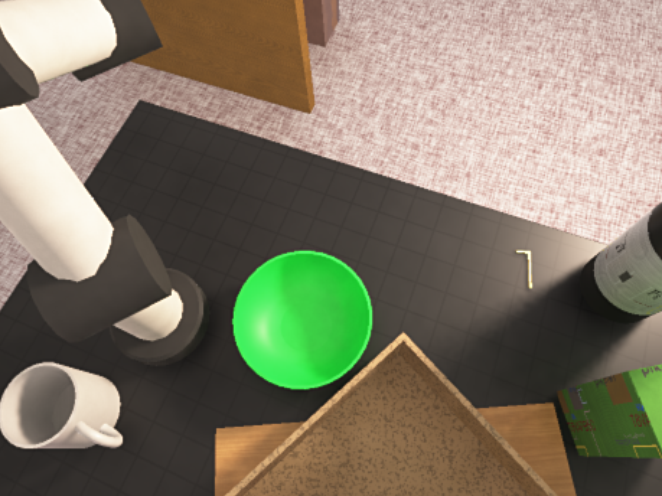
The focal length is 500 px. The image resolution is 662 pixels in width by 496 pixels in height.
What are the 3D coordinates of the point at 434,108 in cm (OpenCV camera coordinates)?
(32.0, -43.1, 152.2)

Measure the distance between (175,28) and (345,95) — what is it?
543 mm

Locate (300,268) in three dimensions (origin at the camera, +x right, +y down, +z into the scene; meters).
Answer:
(-0.038, 0.025, 0.610)

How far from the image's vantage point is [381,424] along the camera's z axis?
0.563 meters

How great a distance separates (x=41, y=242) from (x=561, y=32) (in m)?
1.717

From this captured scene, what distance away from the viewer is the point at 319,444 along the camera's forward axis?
0.558 metres

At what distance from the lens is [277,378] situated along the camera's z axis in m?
0.554

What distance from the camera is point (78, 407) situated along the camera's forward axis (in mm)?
496

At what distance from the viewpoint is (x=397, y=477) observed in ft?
1.780

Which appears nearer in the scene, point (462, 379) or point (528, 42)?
point (462, 379)

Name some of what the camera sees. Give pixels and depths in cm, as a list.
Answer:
- mug [52, 405]: 58.0 cm
- bowl [302, 319]: 61.0 cm

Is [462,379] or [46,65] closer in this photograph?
[46,65]

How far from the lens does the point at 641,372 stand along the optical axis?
0.420 metres

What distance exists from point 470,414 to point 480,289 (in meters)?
0.169

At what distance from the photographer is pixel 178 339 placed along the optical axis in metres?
0.576

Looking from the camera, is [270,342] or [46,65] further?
[270,342]

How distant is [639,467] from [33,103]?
72.34 inches

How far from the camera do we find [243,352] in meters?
0.548
